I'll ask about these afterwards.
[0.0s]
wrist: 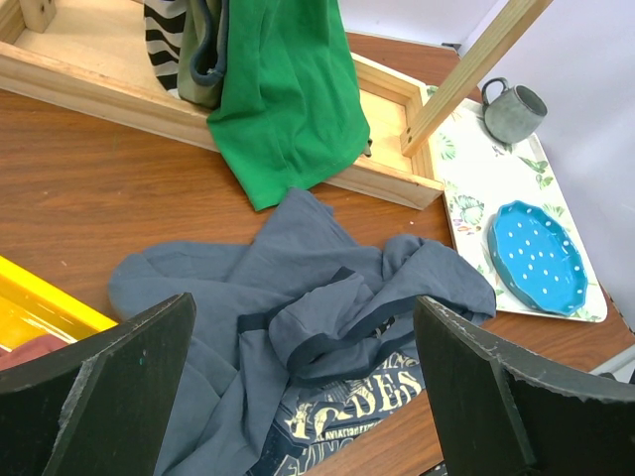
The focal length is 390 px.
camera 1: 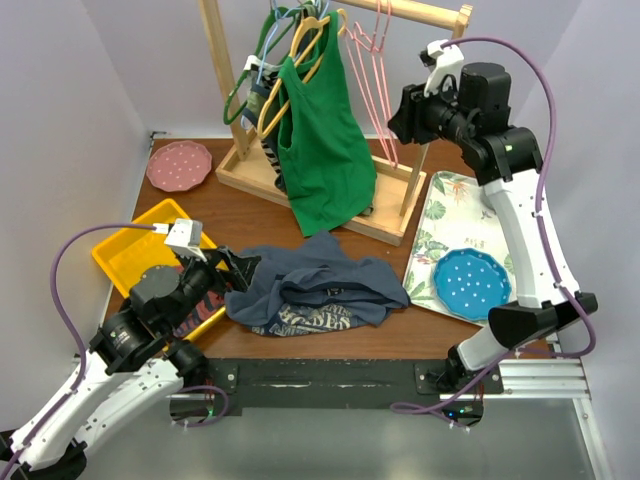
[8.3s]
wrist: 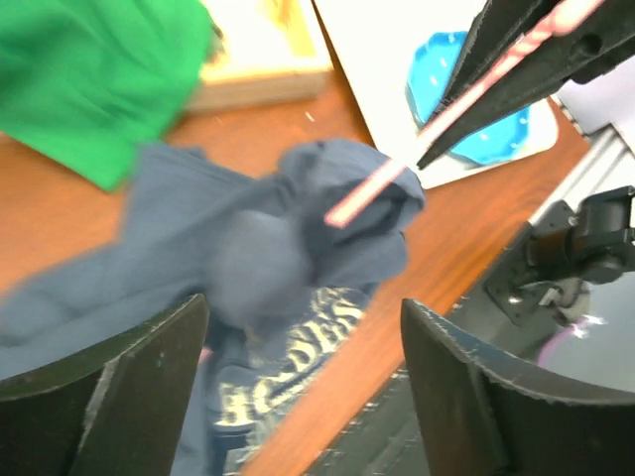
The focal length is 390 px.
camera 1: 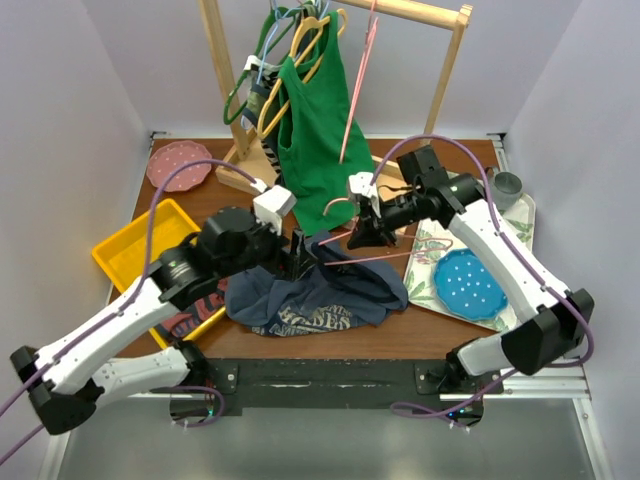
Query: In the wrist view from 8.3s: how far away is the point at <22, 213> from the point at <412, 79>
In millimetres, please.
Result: 450
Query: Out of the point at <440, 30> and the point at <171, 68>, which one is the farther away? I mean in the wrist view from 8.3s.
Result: point at <440, 30>
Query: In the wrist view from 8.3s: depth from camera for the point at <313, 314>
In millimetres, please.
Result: 394
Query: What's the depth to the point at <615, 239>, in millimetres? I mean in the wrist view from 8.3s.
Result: 374
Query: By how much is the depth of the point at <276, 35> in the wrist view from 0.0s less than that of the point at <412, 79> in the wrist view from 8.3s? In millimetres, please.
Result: 74
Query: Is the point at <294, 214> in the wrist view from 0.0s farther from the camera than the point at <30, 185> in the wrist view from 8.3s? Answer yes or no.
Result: Yes
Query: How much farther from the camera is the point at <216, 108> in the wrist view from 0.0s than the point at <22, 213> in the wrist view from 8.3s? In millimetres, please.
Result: 91
